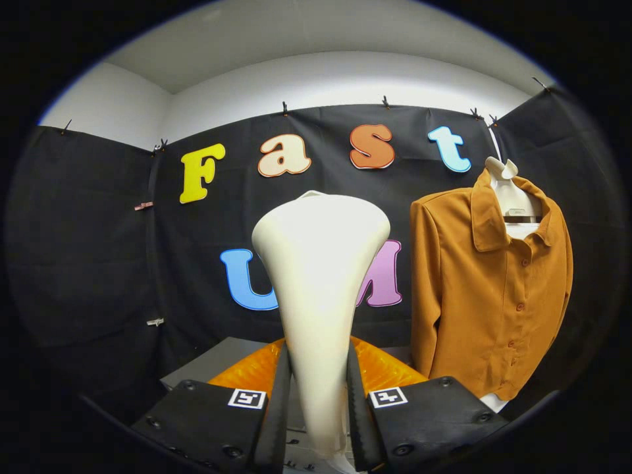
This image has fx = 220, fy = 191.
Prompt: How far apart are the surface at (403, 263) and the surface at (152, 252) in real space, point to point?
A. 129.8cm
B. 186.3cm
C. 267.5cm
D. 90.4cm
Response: A

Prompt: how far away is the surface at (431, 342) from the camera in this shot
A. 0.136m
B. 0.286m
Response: B

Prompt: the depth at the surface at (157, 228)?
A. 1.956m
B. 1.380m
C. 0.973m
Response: C

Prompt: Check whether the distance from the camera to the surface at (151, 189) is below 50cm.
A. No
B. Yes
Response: A

